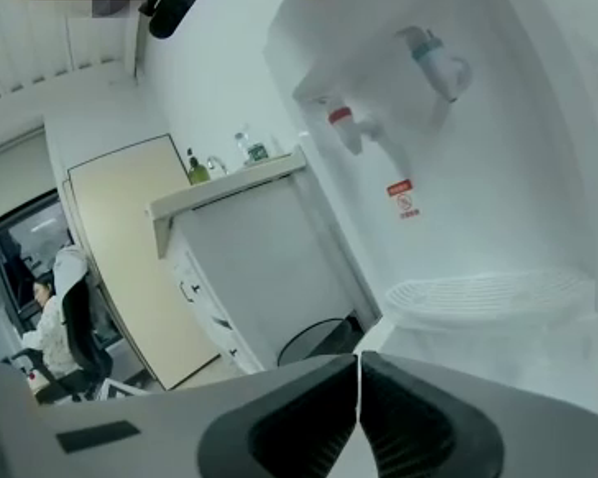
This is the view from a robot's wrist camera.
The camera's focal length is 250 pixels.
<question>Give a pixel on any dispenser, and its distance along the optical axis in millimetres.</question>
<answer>[441, 137], 194 mm</answer>
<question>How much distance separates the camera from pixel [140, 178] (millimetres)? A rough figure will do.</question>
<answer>1731 mm</answer>
